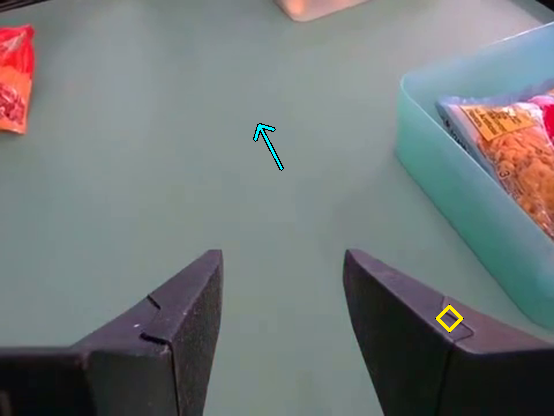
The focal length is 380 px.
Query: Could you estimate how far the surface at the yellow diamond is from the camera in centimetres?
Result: 6.8 centimetres
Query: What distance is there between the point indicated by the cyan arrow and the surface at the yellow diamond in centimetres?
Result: 29.6 centimetres
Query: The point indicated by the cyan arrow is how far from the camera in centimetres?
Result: 34.5 centimetres
